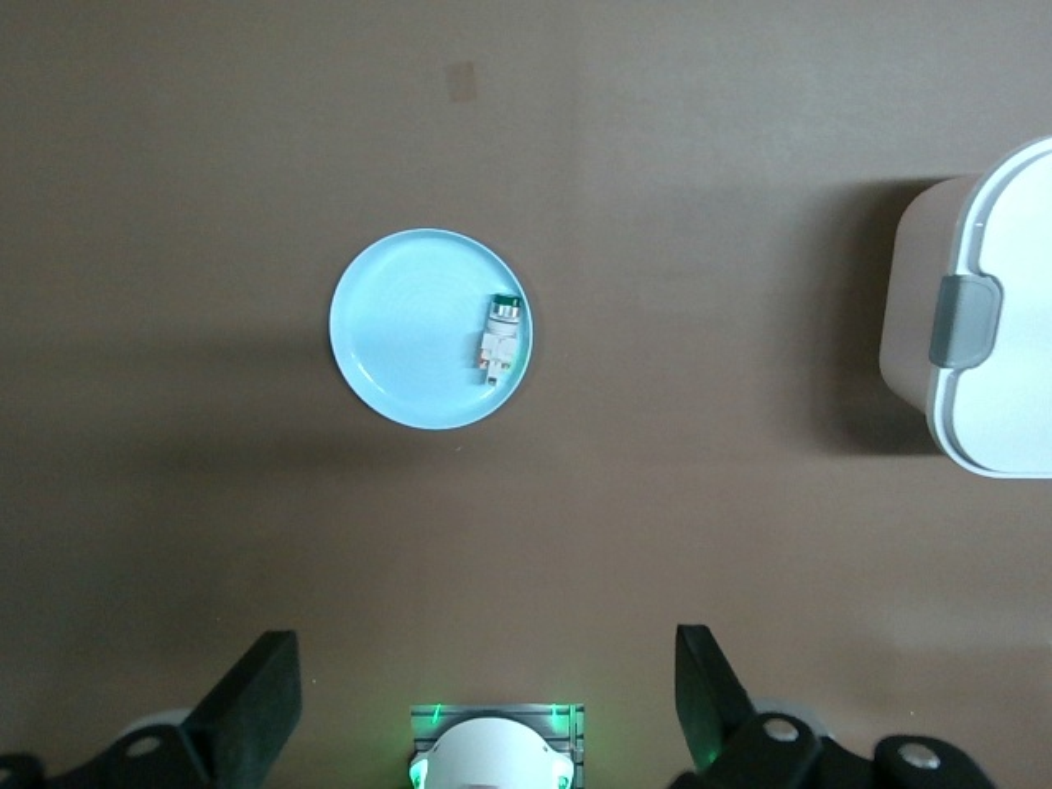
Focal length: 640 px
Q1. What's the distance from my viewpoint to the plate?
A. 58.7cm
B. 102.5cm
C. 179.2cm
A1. A.

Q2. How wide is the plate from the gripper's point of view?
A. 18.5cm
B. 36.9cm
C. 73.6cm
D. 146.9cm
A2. A.

